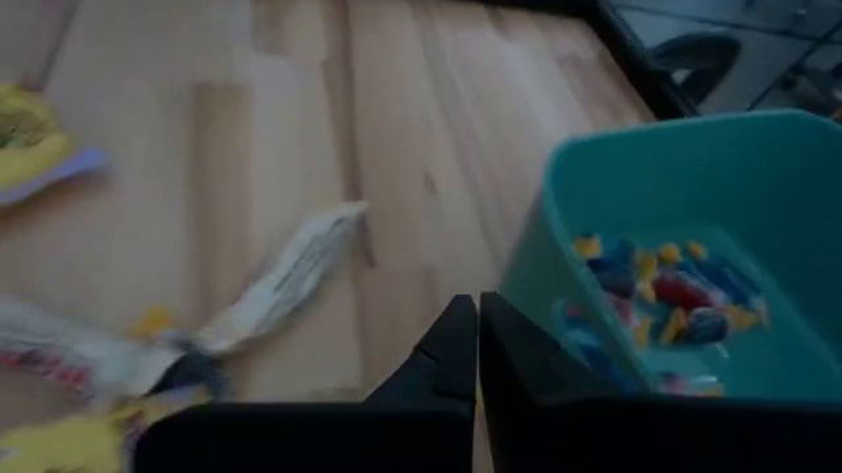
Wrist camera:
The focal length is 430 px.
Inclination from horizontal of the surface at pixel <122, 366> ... 18 degrees
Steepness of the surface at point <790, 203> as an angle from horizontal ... 83 degrees
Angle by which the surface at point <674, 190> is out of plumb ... 16 degrees
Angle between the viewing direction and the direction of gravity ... 38 degrees
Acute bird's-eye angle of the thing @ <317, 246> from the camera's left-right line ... 59 degrees
